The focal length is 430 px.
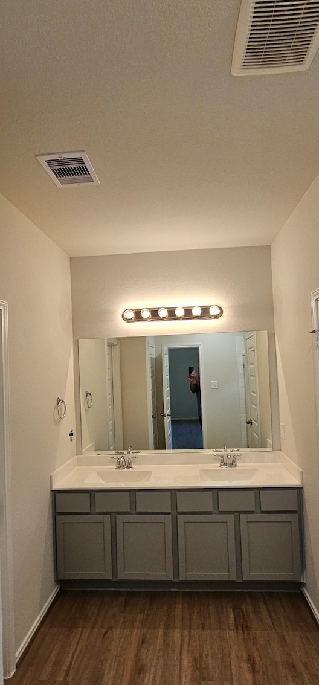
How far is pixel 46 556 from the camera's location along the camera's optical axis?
2926 mm

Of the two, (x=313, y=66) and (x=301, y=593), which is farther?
(x=301, y=593)

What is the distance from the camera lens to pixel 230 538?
2.94 metres

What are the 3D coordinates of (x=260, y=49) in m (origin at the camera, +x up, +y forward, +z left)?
(0.91, 1.37, -0.32)

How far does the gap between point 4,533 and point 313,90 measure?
99.7 inches

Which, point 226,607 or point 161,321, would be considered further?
point 161,321

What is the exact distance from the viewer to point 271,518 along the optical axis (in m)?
2.91

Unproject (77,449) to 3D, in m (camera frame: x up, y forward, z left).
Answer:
(-0.93, 3.69, 0.71)

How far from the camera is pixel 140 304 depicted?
373 centimetres

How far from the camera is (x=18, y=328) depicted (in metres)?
2.59

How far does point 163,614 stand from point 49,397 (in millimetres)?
1658

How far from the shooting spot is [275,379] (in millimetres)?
3581

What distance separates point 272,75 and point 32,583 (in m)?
2.94

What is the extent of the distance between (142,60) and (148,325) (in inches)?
96.5

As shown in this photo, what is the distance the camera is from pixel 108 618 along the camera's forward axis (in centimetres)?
272

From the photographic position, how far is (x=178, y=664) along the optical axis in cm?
226

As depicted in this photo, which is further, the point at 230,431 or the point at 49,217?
the point at 230,431

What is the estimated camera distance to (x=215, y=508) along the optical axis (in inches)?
117

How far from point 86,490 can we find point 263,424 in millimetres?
1521

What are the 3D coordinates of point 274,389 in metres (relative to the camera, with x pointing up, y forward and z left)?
(-0.40, 3.57, -0.98)

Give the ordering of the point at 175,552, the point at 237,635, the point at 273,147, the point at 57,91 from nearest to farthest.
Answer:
the point at 57,91, the point at 273,147, the point at 237,635, the point at 175,552

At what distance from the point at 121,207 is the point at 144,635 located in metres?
2.62

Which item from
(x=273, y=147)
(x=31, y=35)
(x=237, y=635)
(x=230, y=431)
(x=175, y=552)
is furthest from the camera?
(x=230, y=431)
